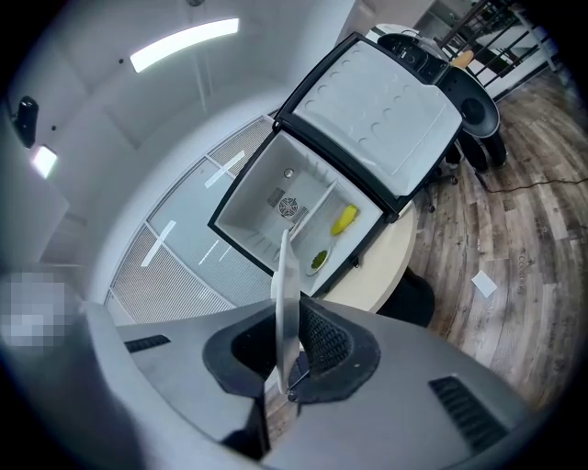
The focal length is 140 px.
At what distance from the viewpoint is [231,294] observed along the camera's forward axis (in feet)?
4.350

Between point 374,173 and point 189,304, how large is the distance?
1.905 metres

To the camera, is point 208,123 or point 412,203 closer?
point 412,203

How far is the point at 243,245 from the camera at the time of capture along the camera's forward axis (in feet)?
1.451

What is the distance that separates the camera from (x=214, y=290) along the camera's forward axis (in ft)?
4.269

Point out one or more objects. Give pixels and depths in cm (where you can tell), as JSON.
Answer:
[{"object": "plate", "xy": [286, 276]}, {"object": "open fridge", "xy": [303, 197], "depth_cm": 60.5}]

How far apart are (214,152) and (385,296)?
7.095 feet

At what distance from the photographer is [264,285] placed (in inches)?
55.31

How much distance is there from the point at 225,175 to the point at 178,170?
2.239 ft

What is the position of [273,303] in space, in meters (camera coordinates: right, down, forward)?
(-0.015, 0.050, 0.090)

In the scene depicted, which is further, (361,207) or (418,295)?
(418,295)

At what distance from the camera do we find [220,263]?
135.3 centimetres

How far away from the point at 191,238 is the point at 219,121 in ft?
5.746

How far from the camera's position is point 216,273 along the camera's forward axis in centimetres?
133.2

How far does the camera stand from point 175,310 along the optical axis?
1.164m

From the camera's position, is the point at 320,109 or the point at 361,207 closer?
the point at 320,109

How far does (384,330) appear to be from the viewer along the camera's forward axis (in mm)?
56

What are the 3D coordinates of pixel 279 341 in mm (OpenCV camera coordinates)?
(-10, 75, 80)
